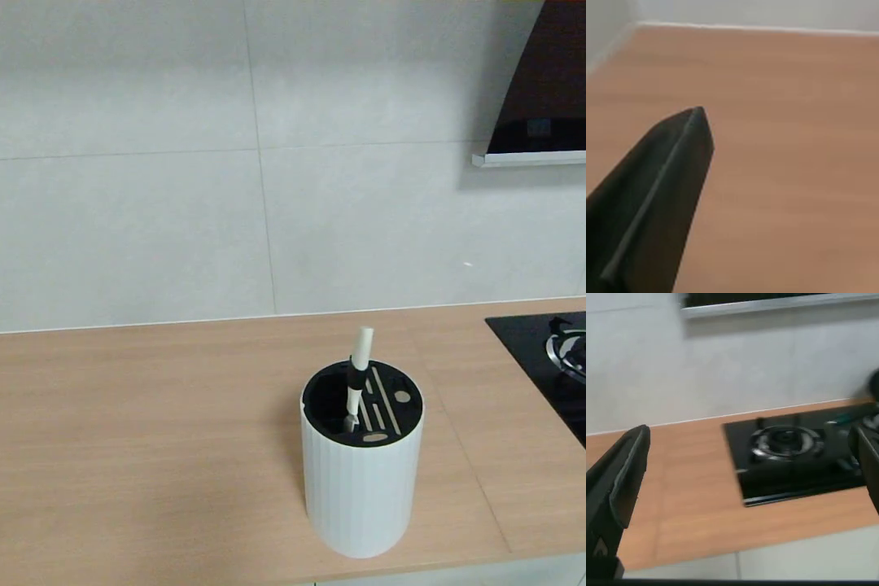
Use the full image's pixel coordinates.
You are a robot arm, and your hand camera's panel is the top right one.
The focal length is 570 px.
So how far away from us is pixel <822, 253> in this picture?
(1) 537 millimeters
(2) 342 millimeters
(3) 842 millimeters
1
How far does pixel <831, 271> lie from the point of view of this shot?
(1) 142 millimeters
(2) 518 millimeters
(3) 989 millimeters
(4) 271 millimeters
2
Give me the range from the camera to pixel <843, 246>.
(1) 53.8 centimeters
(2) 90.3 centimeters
1
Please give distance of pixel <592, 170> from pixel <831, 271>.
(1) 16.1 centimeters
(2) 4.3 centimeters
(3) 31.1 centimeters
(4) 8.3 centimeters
3
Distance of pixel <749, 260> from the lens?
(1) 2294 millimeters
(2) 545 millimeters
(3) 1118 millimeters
2
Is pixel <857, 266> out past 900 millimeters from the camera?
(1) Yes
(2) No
2
